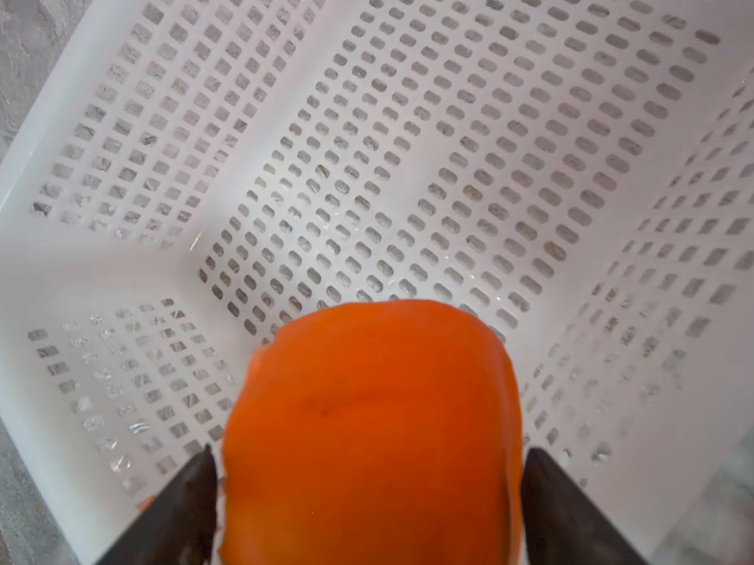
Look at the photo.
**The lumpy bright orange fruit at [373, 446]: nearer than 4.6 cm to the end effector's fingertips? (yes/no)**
yes

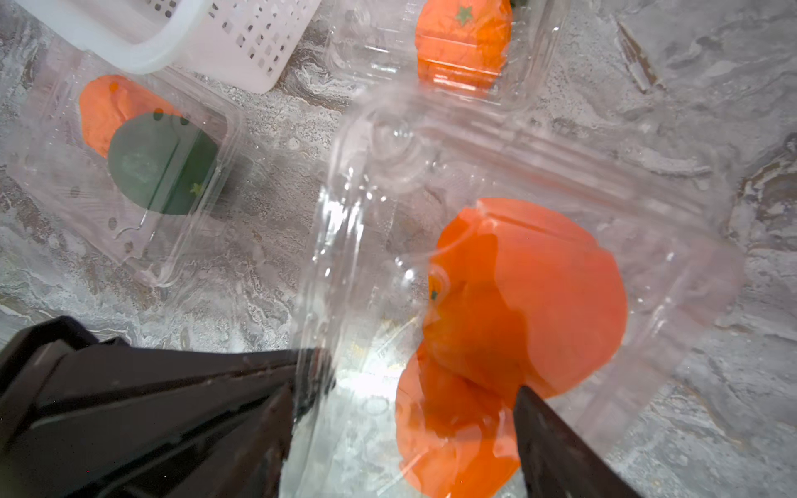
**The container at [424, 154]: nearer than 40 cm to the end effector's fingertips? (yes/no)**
yes

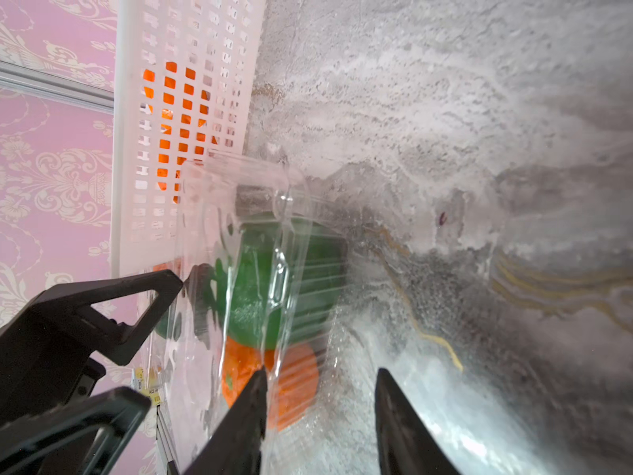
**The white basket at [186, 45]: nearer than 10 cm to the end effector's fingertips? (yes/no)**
no

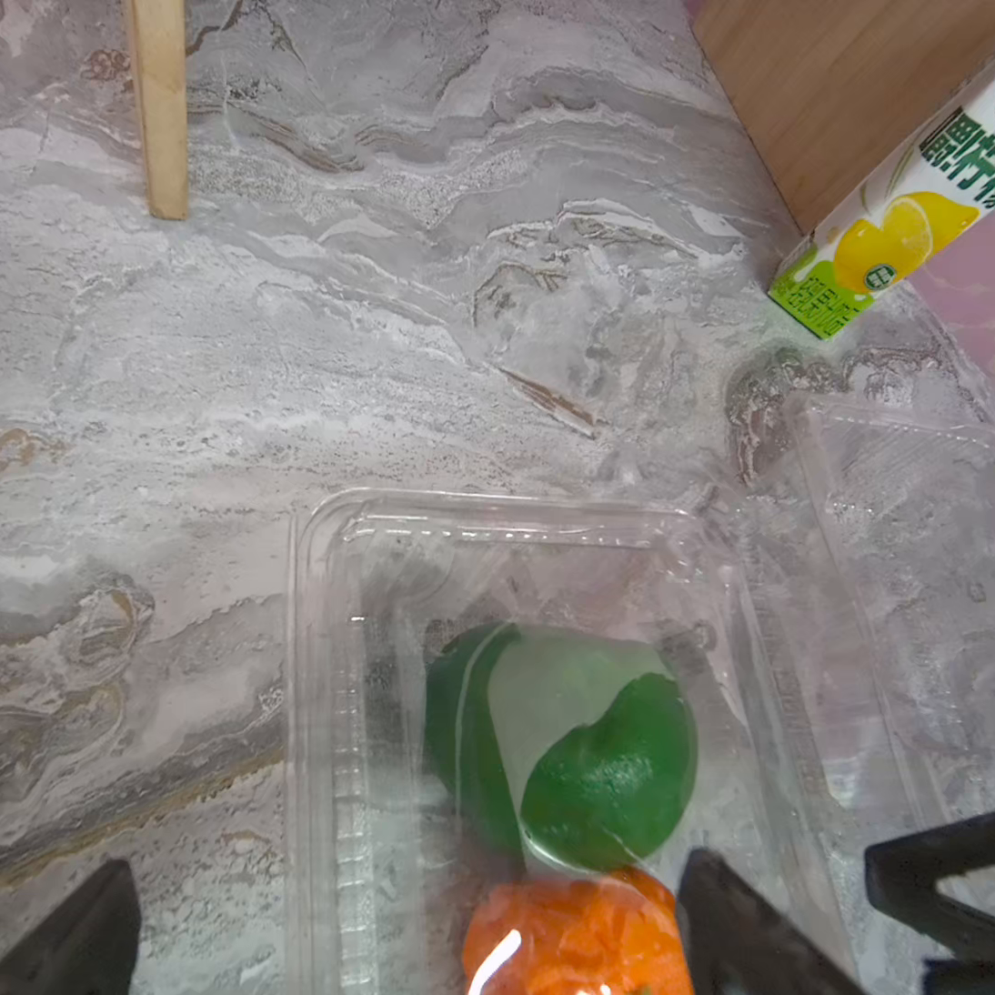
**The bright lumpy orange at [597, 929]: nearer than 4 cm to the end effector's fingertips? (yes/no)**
no

